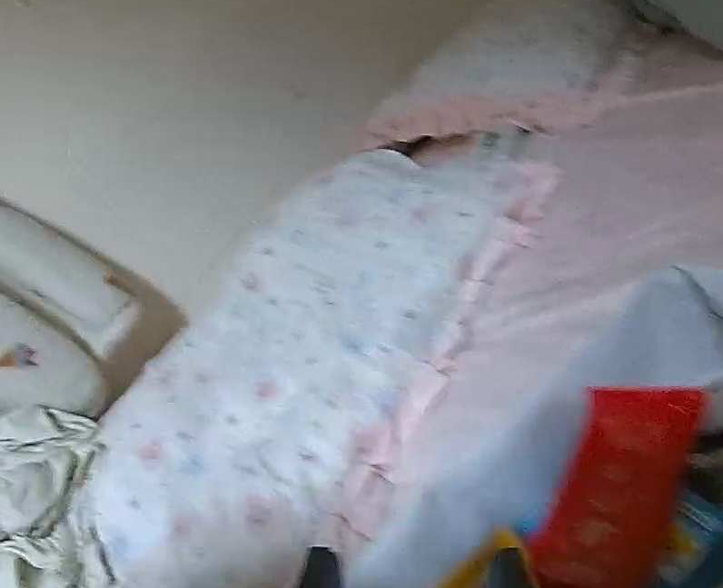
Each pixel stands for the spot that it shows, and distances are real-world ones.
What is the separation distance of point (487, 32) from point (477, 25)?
48 mm

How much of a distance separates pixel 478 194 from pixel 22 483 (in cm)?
52.4

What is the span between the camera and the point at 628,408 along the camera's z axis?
0.23m

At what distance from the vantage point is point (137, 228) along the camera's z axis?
0.70m

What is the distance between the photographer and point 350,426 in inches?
16.63

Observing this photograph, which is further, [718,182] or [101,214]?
[101,214]

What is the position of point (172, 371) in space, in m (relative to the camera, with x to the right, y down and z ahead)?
(-0.196, 0.073, 0.552)

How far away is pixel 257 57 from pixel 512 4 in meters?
0.41

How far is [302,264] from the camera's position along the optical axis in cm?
59.1

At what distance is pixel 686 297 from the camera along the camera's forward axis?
0.844 ft

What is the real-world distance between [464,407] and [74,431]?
0.40 m

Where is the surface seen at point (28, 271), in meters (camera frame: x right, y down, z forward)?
(-0.374, -0.046, 0.553)

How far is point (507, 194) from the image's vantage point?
53.8 cm

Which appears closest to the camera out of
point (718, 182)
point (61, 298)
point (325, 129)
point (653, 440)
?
point (653, 440)

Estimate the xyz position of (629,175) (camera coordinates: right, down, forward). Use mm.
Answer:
(252, -126, 491)

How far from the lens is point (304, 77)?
833 mm

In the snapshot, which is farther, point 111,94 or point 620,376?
point 111,94

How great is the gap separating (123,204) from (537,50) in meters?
0.58

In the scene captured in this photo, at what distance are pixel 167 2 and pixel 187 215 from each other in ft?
1.08

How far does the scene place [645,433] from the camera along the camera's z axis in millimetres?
215

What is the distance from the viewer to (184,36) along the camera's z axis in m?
0.72

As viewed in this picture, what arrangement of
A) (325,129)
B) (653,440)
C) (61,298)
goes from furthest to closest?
1. (325,129)
2. (61,298)
3. (653,440)

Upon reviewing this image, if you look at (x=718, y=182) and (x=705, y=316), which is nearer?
(x=705, y=316)
